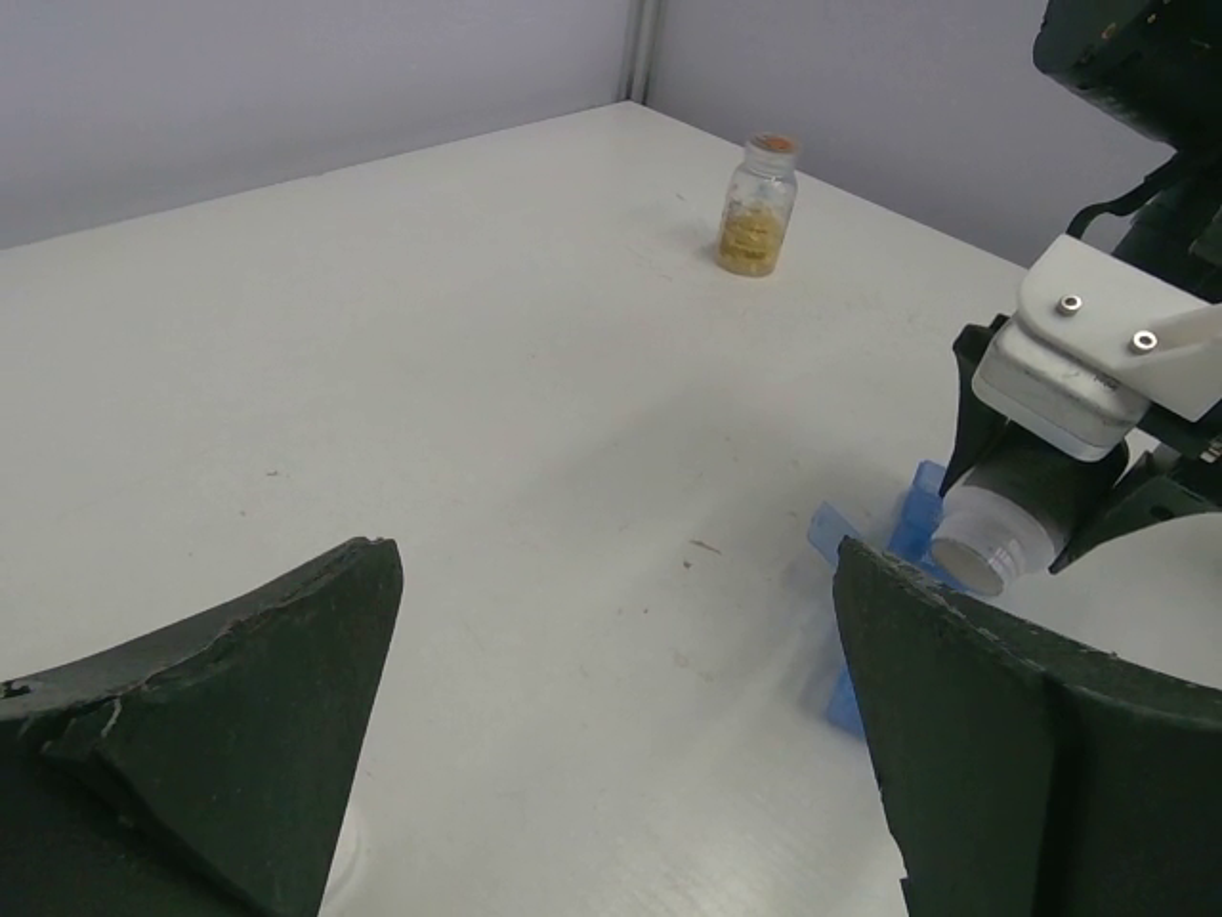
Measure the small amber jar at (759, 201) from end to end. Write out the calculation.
Physical size: about 9.9 cm
Opposite edges: (742, 273), (776, 136)
Apparent size = sqrt((776 - 742)^2 + (273 - 136)^2) = 141 px
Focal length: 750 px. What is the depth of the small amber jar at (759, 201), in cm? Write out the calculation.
Distance = focal length * physical size / apparent size = 750 * 9.9 / 141 = 52.7 cm
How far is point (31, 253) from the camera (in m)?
0.485
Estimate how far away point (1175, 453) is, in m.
0.237
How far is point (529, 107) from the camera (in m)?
0.789
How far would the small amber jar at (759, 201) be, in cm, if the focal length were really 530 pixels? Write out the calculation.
Distance = focal length * physical size / apparent size = 530 * 9.9 / 141 = 37.2 cm
